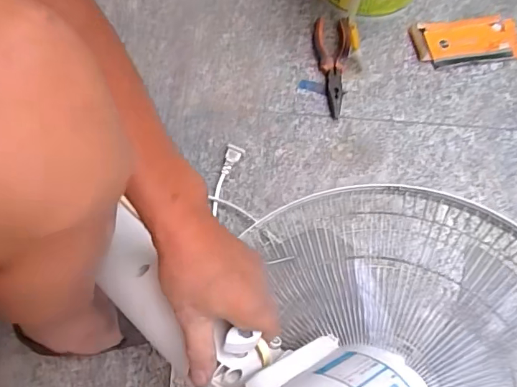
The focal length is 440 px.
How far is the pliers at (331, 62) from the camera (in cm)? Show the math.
Opposite edges: (338, 19), (338, 119)
Real size across the view ≈ 15.5 cm
Size in the image = 119 - 19 = 100 px
Depth = focal length * real size / size in the image = 440 * 15.5 / 100 = 68.2 cm
